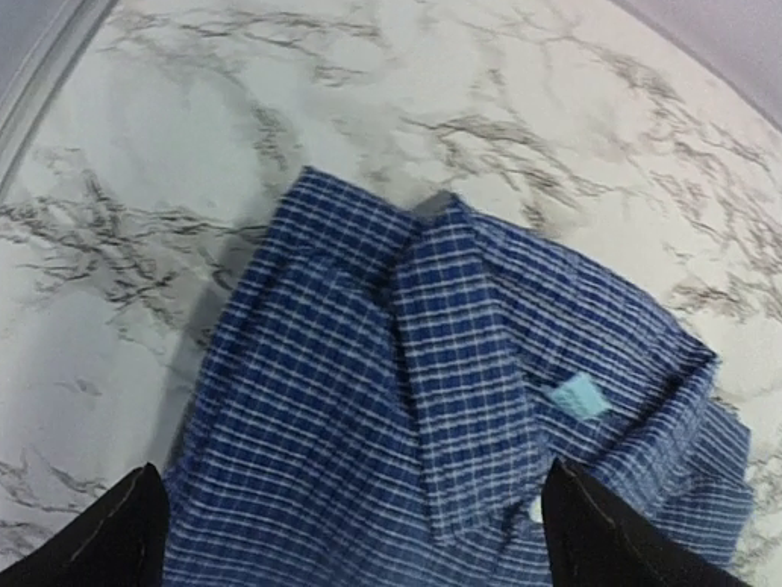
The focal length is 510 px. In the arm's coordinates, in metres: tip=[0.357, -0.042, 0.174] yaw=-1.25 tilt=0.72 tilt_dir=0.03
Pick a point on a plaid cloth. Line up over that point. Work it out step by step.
Plaid cloth: pixel (376, 431)
Where the gripper would land: (304, 445)
Offset right in the picture: about 0.025 m
Offset up in the picture: about 0.004 m
Picture right, in the arm's axes = (cos(yaw), sin(yaw)) = (cos(-1.25), sin(-1.25)) = (0.315, -0.949)
Picture up, in the arm's axes = (-sin(yaw), cos(yaw)) = (0.949, 0.315)
Move = offset right * picture right + offset up * picture up = 0.025 * (0.315, -0.949) + 0.004 * (0.949, 0.315) = (0.012, -0.022) m
Goal = tip + move = (0.357, -0.042) + (0.012, -0.022) = (0.369, -0.064) m
Length of the move = sqrt(0.012^2 + (-0.022)^2) = 0.025 m
Already lined up (within 0.02 m)? 0.025 >= 0.02, so no
